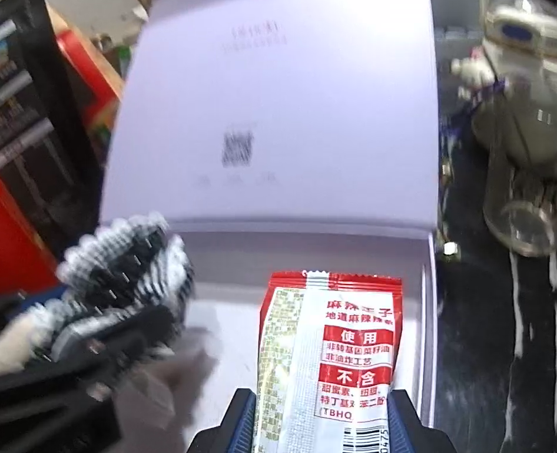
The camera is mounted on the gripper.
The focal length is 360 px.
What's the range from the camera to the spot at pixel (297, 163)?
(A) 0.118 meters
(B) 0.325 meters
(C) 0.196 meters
(C) 0.196 meters
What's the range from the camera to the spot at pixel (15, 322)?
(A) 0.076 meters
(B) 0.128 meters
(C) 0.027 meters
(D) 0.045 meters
(B) 0.128 meters
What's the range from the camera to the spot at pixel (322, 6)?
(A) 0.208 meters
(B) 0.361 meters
(A) 0.208 meters
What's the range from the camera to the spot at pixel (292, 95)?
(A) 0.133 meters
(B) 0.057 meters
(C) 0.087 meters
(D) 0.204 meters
(D) 0.204 meters
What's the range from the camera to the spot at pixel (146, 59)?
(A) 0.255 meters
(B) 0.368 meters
(A) 0.255 meters
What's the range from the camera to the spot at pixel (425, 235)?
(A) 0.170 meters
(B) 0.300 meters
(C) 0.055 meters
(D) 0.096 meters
(A) 0.170 meters
